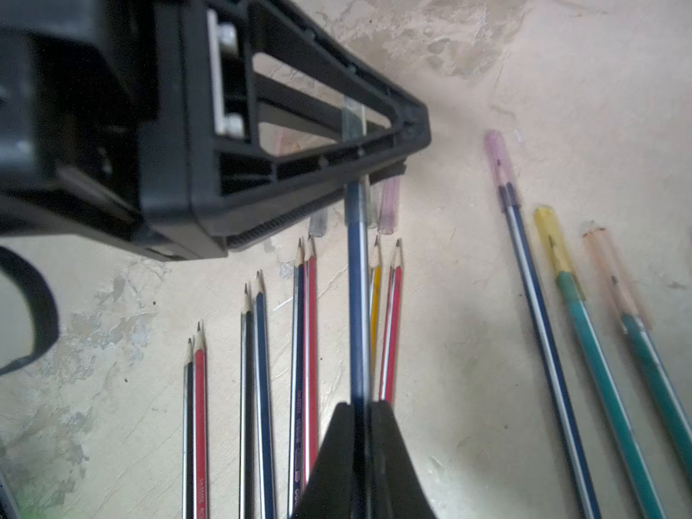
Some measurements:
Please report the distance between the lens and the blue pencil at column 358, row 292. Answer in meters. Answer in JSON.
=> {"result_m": 0.096}
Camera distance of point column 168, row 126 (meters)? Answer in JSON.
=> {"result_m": 0.067}
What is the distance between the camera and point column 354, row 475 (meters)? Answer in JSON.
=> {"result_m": 0.083}
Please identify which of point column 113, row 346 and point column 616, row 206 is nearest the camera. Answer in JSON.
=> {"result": "point column 616, row 206"}
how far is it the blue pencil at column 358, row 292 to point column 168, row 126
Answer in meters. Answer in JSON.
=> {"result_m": 0.064}
